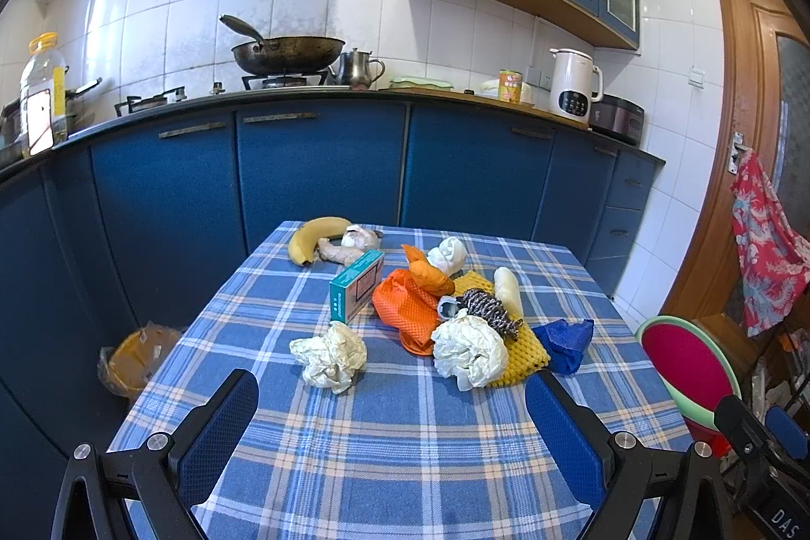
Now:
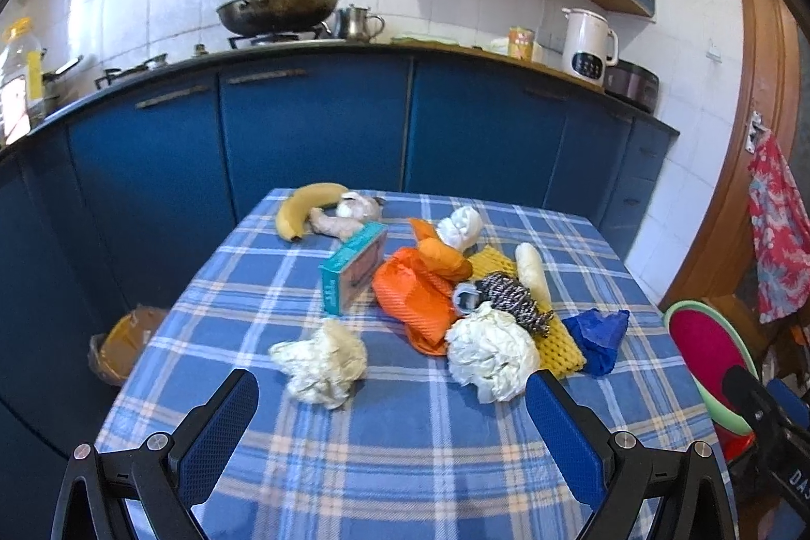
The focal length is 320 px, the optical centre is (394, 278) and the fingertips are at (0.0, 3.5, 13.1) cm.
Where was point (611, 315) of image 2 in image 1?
[577, 324]
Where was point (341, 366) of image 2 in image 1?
[347, 356]
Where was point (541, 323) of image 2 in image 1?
[510, 328]
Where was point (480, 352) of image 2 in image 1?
[457, 346]
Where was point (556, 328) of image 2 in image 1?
[524, 332]
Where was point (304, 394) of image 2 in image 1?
[317, 379]
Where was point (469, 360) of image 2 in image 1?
[449, 354]
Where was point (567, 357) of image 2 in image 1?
[533, 354]
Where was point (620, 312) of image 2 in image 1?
[586, 321]
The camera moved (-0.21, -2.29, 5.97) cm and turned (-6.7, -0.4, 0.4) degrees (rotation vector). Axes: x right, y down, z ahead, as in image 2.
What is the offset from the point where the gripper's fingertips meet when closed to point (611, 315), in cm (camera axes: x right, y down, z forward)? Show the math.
Same point in image 1: (577, 324)
Lens distortion: too large to triangulate
Estimated depth ≈ 25.0 cm
Right of the camera ≈ 20.5 cm
Down from the camera ≈ 3.5 cm
From the fingertips = (right, down, depth) - fingertips = (20.5, 3.5, 25.0) - (0.0, 3.5, 13.1) = (20.5, 0.0, 11.9) cm
Between the fingers? no
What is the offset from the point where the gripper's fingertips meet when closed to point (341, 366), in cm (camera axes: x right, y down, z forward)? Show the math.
Same point in image 1: (347, 356)
Lens distortion: small
Corrected for the turn = (347, 356) rotated by (6.7, 0.4, -0.4) degrees = (351, 318)
Parallax in y = 318 - 366 = -48 px
Pixels from centre = 318 - 278 = 40 px
Depth = (focal length * move down - pixels from centre * move ahead) / parallax = (320 * (-2.29) - 40 * 5.97) / (-48) = (-732.8 - 238.8) / (-48) = -971.6 / (-48) = 20.2 cm
Right of the camera ≈ -3.5 cm
Down from the camera ≈ 5.8 cm
From the fingertips = (right, down, depth) - fingertips = (-3.5, 5.8, 20.2) - (0.0, 3.5, 13.1) = (-3.5, 2.3, 7.1) cm
Between the fingers? no
